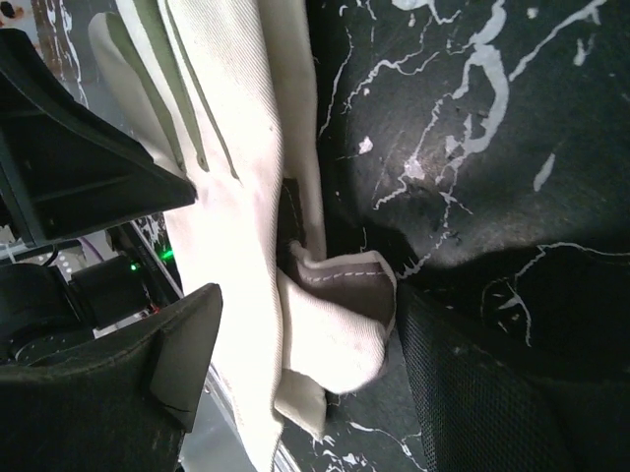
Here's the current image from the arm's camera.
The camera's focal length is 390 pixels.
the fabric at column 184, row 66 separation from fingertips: 0.104 m
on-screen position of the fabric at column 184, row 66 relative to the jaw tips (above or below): above
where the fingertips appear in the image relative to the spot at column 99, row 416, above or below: above
